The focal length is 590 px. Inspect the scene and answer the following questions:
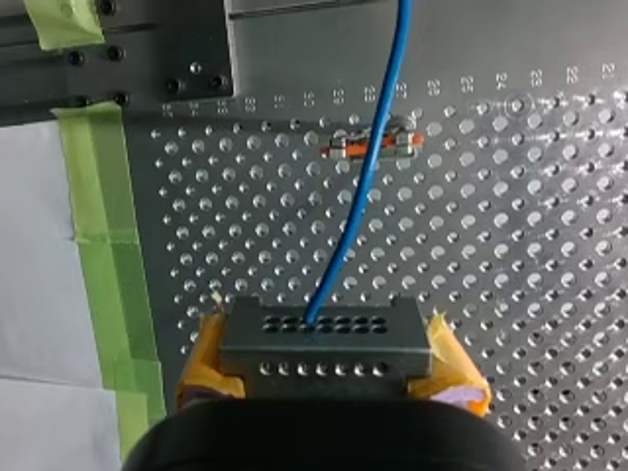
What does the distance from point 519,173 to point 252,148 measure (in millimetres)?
175

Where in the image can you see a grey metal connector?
(324,334)

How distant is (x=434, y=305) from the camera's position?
0.399 meters

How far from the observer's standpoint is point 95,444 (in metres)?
0.486

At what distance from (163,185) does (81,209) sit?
0.229ft

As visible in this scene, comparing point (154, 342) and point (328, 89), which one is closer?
point (328, 89)

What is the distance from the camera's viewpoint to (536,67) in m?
0.356

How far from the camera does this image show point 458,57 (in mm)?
365

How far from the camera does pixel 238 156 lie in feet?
1.332

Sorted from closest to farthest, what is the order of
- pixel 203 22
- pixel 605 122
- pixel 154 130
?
pixel 605 122, pixel 203 22, pixel 154 130

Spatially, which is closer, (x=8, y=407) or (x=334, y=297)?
(x=334, y=297)

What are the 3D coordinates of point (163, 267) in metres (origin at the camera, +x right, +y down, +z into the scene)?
(-0.111, 0.024, 0.436)

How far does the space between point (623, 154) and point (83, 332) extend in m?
0.401

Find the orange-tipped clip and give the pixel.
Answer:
(338, 152)

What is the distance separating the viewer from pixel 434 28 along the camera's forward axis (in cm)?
36.4

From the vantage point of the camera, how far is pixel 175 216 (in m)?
0.426

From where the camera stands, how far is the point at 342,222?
40.2 centimetres

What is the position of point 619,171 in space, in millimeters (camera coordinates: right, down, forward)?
(184, -38, 358)

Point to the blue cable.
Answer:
[360,210]

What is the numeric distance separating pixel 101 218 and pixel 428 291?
0.799 ft
